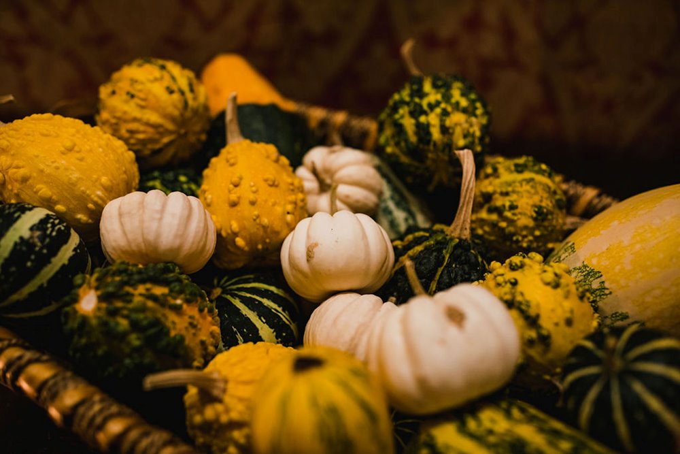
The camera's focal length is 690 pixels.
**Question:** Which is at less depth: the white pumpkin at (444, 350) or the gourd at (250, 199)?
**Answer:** white pumpkin

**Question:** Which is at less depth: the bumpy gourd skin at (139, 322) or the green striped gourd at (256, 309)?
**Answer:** bumpy gourd skin

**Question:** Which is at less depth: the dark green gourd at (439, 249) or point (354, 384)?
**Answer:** point (354, 384)

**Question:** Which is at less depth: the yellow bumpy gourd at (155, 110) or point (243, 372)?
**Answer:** point (243, 372)

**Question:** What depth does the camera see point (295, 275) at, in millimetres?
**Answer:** 465

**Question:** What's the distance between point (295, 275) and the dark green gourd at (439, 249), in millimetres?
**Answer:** 103

